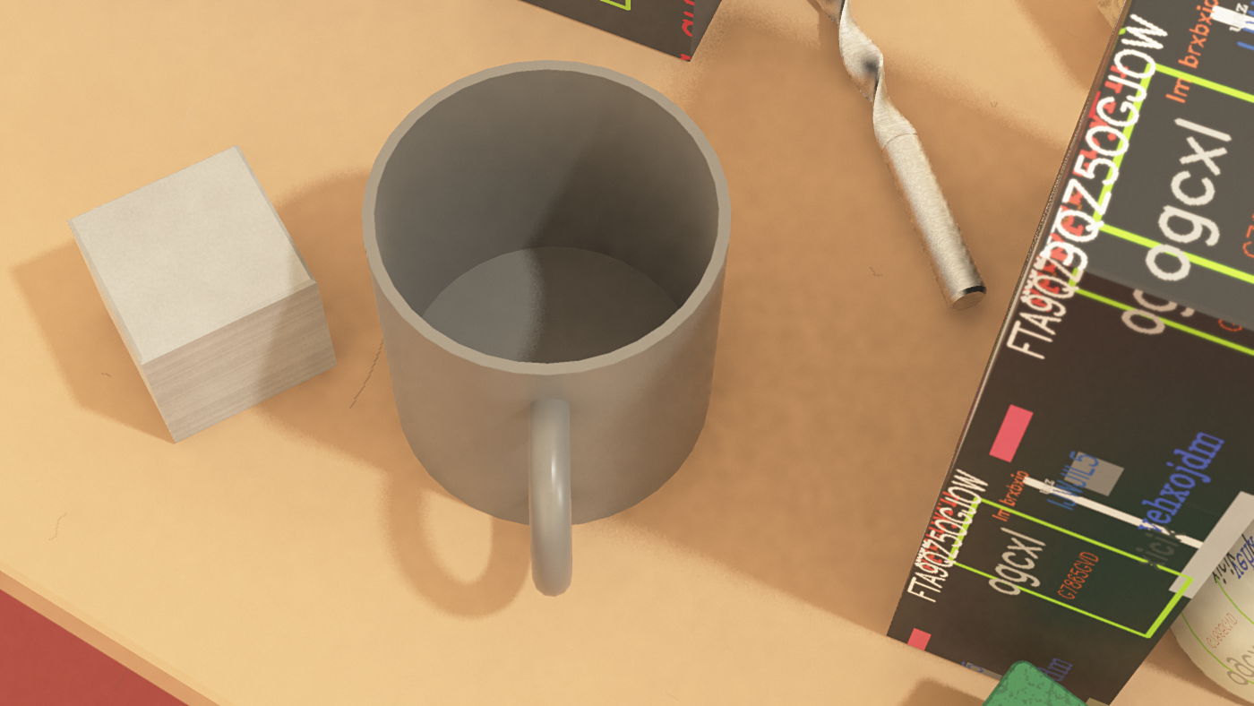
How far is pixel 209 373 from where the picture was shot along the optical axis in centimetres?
52.7

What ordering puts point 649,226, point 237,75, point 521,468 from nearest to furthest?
point 521,468 → point 649,226 → point 237,75

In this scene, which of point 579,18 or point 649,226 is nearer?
point 649,226

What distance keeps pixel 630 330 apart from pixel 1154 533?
0.190 metres

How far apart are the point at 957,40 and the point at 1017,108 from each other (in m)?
0.031

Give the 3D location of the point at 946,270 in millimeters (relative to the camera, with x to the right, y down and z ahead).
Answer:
(93, -24, 568)

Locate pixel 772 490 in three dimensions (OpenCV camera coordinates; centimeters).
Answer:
(4.1, 3.8, 54.6)

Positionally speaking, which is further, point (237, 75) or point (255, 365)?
point (237, 75)

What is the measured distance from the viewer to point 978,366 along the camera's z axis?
0.566m

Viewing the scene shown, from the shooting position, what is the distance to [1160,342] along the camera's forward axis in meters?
0.356

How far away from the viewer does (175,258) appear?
0.520m

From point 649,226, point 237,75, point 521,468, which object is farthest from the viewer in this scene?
point 237,75

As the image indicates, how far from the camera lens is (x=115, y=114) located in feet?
1.972

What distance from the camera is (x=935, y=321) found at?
1.878ft

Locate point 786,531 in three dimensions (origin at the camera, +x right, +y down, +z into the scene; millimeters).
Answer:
(44, 49, 541)

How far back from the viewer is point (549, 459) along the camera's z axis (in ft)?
1.514

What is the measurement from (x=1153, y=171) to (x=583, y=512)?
22.2 centimetres

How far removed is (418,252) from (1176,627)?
0.228 meters

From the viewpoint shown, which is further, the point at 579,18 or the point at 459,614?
the point at 579,18

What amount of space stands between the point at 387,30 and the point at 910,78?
165 mm

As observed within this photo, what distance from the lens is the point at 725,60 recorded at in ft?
2.016

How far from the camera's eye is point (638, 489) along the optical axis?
0.535 meters

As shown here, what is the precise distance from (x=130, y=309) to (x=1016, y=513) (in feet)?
0.769
